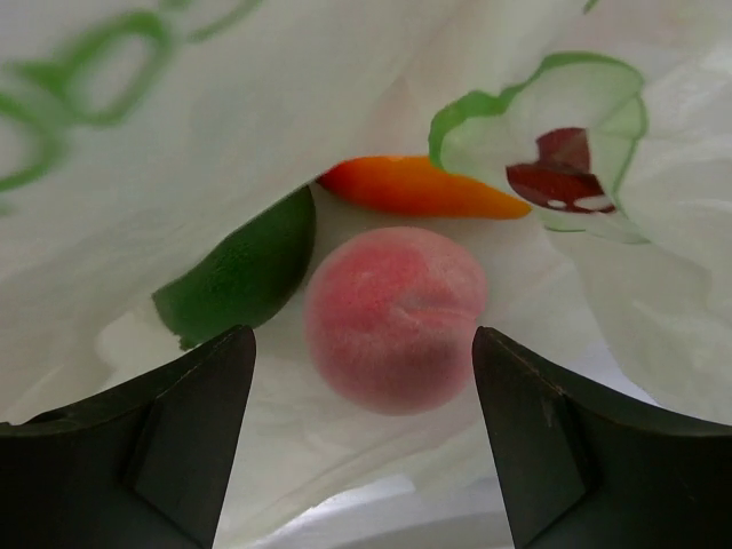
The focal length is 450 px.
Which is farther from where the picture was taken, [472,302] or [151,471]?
[472,302]

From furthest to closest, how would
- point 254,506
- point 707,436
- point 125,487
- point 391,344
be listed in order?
1. point 254,506
2. point 391,344
3. point 125,487
4. point 707,436

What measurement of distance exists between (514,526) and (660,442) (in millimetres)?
70

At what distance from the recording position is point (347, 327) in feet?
0.513

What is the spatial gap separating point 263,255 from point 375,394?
6.8cm

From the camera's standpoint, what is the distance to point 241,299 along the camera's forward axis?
17.9 cm

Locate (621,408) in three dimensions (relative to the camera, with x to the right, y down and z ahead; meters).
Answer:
(0.045, 0.024, 0.077)

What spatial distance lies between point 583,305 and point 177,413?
0.609 feet

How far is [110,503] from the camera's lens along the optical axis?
2.69 inches

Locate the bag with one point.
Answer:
(207, 103)

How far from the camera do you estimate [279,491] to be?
207 mm

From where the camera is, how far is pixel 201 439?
0.104 m

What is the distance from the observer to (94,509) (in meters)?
0.065

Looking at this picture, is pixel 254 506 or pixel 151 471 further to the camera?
pixel 254 506

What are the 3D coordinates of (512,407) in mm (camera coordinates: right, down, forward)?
(37, 33, 109)

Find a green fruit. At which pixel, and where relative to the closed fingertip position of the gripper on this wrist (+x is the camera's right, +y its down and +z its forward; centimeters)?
(246,276), offset (-4.5, -1.9, 2.7)

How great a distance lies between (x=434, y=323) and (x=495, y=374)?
1.39 inches

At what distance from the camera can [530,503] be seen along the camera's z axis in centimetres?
9.8

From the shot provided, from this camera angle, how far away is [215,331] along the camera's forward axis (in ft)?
0.594
